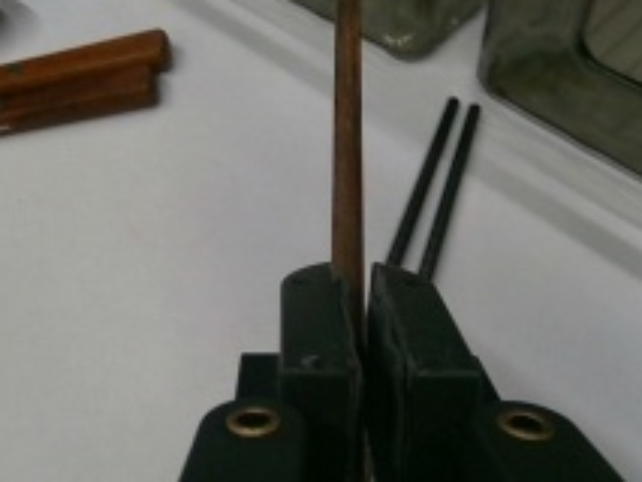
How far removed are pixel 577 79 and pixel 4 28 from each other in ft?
0.777

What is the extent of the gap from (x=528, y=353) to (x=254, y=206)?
9.6cm

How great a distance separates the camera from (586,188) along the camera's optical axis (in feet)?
0.679

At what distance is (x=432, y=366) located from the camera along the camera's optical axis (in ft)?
0.244

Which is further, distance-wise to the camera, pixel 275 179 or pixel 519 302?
pixel 275 179

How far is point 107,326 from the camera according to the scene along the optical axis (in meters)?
0.195

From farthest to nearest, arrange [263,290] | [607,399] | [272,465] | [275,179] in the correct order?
[275,179], [263,290], [607,399], [272,465]

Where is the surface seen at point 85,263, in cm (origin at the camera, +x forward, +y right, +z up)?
(20.9, -7.7, -0.7)

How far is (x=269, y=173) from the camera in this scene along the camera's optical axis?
22.2 cm

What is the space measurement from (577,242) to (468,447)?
0.466 ft

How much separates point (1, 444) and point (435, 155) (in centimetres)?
15.8

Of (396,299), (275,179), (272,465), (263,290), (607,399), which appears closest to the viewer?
(272,465)

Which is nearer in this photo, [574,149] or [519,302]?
[519,302]

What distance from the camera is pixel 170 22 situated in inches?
10.77

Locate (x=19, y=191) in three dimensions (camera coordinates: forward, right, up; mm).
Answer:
(230, -108, 18)

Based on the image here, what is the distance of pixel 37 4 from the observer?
29.2 centimetres

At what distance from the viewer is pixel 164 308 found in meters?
0.197

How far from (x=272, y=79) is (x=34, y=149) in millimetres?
93

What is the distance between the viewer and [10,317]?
0.201 meters

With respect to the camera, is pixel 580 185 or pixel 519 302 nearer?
pixel 519 302

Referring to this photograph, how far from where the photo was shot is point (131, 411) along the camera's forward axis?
0.588 feet

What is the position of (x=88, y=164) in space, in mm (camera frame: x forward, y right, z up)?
(234, -84, 28)

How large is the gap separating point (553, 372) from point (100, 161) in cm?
16.5
